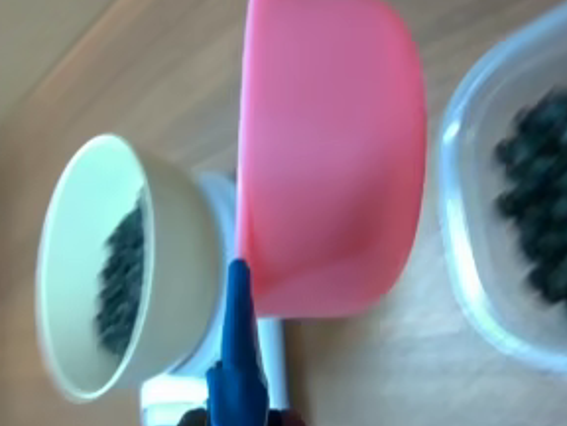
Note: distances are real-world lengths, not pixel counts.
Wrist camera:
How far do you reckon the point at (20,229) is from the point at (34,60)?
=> 22.1 cm
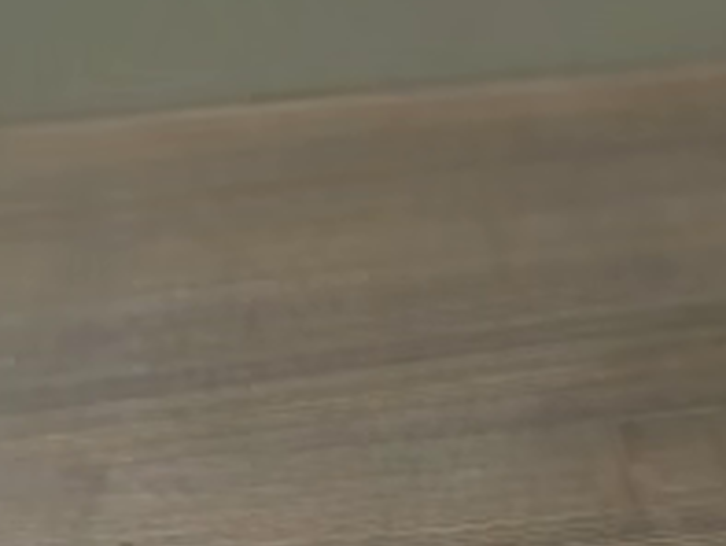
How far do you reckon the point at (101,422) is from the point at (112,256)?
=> 11.2 cm
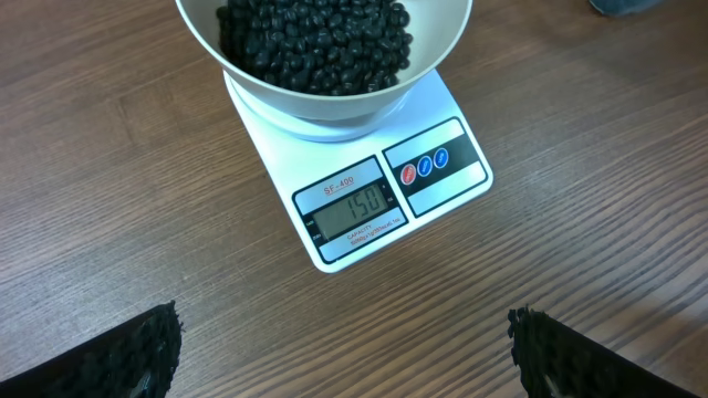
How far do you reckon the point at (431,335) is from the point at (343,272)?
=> 7.9 cm
